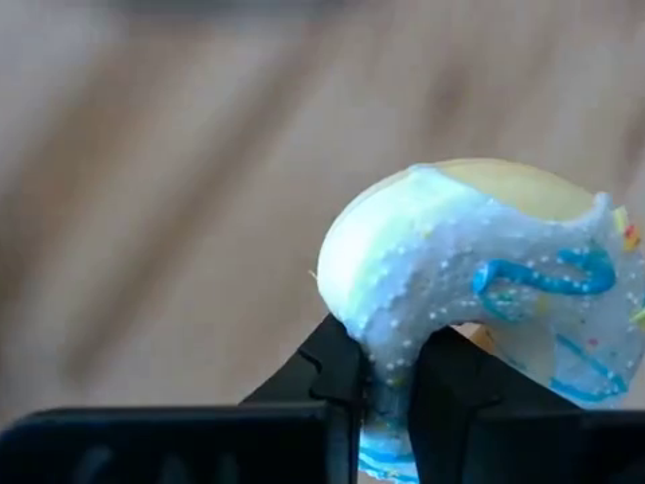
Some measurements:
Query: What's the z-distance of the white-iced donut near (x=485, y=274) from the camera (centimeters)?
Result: 7.6 cm.
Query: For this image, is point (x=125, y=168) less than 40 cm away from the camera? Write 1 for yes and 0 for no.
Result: 1
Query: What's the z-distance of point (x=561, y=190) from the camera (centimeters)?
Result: 7.9 cm.
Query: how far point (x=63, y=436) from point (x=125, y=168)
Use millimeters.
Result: 188 mm.
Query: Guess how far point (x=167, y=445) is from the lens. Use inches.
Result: 1.4 in.
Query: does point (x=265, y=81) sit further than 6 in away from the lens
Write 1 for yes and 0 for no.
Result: 1
